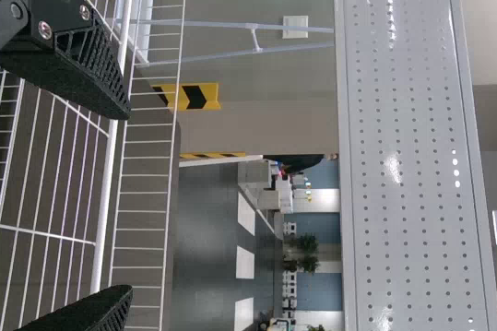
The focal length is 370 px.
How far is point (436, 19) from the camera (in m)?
0.549
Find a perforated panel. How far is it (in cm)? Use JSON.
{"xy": [416, 193], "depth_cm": 49.4}
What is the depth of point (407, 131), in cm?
51.3
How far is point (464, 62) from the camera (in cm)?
53.1
